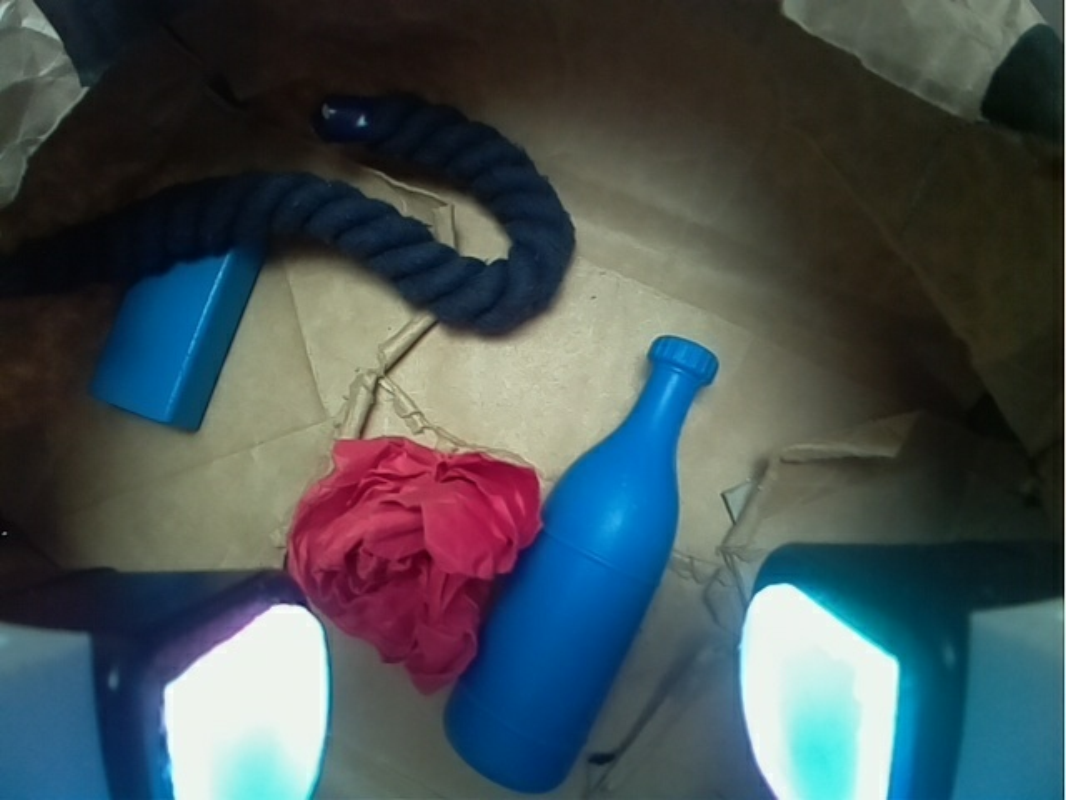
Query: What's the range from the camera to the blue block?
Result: roughly 0.153 m
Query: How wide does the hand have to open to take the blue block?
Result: roughly 0.033 m
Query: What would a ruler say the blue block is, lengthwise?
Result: roughly 0.047 m
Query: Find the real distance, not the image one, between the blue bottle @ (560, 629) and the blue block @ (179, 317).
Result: roughly 0.133 m
